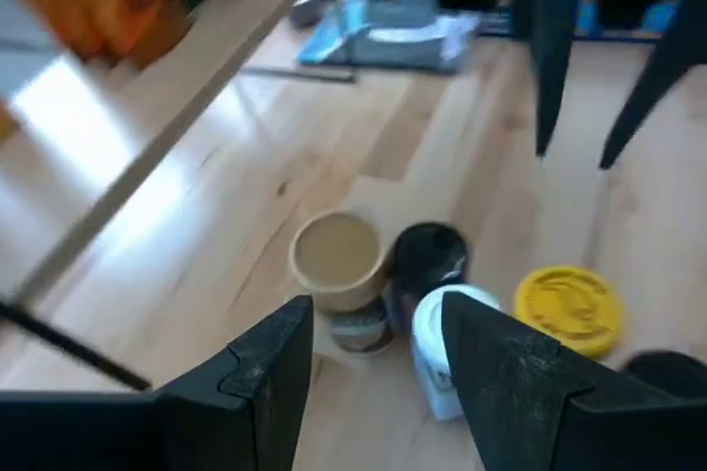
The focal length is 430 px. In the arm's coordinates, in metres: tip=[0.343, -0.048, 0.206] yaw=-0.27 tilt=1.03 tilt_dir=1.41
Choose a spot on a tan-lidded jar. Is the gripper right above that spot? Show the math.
Tan-lidded jar: pixel (338, 255)
Spot straight below the gripper: (412, 467)
Error right in the picture ≈ -0.027 m
Error up in the picture ≈ 0.092 m
Picture right, in the arm's axes = (cos(yaw), sin(yaw)) = (cos(-0.27), sin(-0.27)) = (0.964, -0.267)
Picture up, in the arm's axes = (-sin(yaw), cos(yaw)) = (0.267, 0.964)
Move = error right × picture right + error up × picture up = -0.027 × (0.964, -0.267) + 0.092 × (0.267, 0.964) = (-0.001, 0.096) m
New position = tip + move = (0.343, -0.048) + (-0.001, 0.096) = (0.342, 0.048) m
Distance to move = √((-0.001)² + 0.096²) = 0.096 m
Lined up (within 0.02 m)? 0.096 ≥ 0.02, so no
